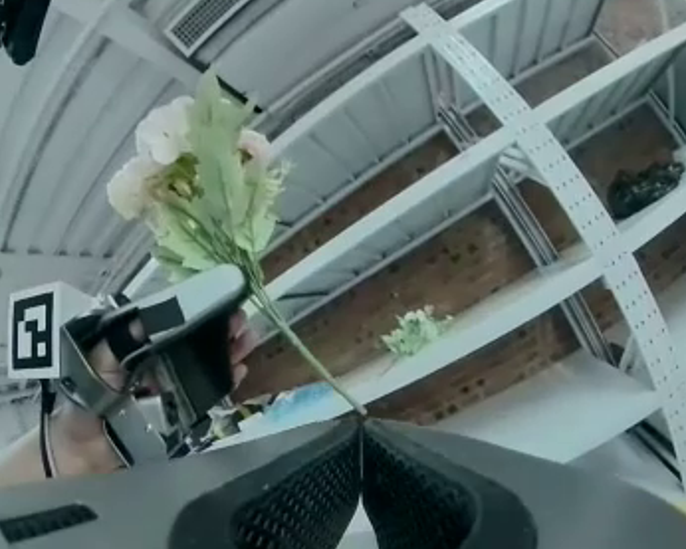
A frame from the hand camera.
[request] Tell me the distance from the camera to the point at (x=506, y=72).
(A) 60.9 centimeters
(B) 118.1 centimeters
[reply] (B)
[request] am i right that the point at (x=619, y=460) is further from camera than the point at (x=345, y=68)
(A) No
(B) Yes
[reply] (A)
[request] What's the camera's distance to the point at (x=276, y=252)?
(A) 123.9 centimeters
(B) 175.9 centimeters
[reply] (B)
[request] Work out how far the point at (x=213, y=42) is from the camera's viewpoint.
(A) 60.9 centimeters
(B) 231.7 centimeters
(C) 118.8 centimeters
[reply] (C)
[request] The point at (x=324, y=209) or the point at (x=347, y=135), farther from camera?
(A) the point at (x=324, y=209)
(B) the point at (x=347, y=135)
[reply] (A)
